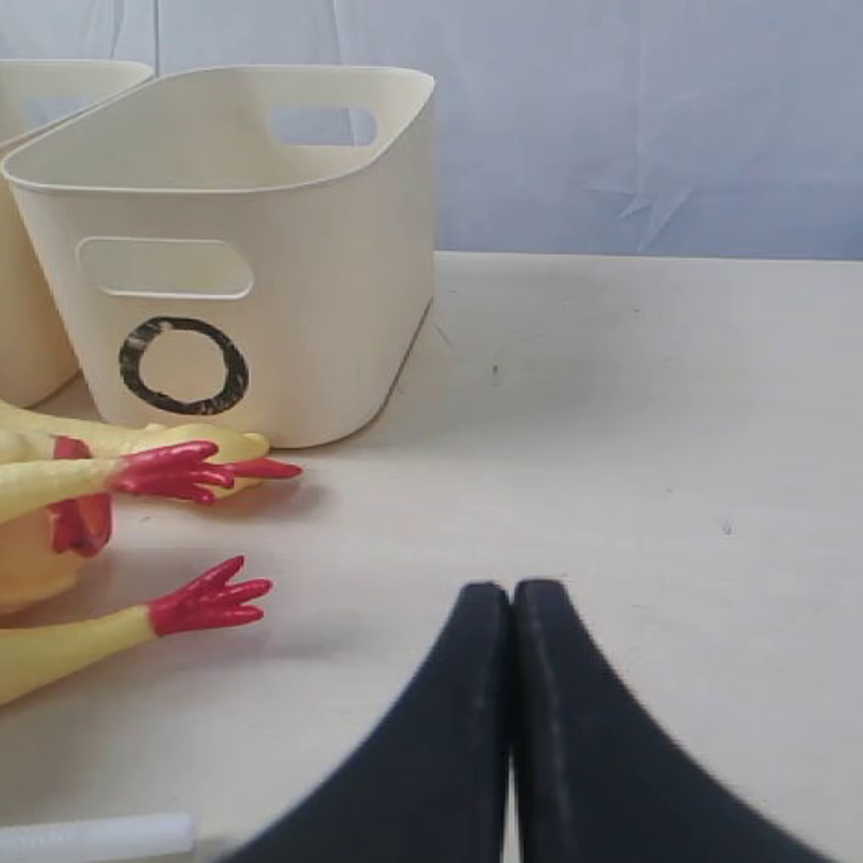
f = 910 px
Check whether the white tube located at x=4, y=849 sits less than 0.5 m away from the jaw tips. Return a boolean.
True
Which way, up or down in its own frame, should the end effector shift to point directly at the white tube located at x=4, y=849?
Down
